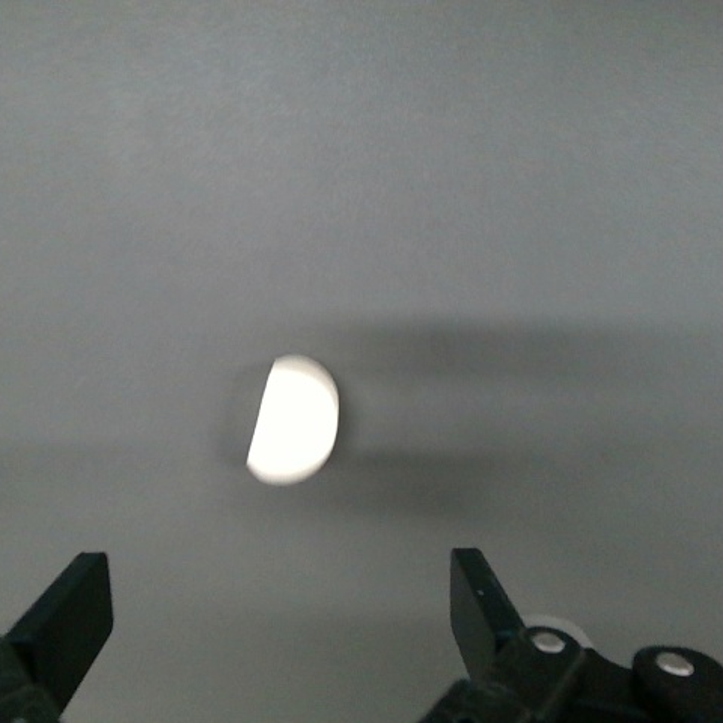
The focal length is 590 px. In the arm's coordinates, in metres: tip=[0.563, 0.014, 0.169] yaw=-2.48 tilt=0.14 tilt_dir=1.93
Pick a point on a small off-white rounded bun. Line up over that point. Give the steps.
Small off-white rounded bun: pixel (295, 430)
Where the gripper would land: (311, 425)
Offset right in the image ≈ -0.008 m
Offset up in the image ≈ -0.002 m
Image right, in the arm's axes = (cos(yaw), sin(yaw)) = (cos(-2.48), sin(-2.48)) = (-0.789, -0.614)
Image up, in the arm's axes = (-sin(yaw), cos(yaw)) = (0.614, -0.789)
Move = offset right * image right + offset up * image up = -0.008 * (-0.789, -0.614) + (-0.002) * (0.614, -0.789) = (0.005, 0.006) m
Goal = tip + move = (0.563, 0.014) + (0.005, 0.006) = (0.568, 0.020) m
Length of the move = sqrt(0.005^2 + 0.006^2) = 0.008 m
Lined up before the move (within 0.02 m)? 0.008 < 0.02, so yes
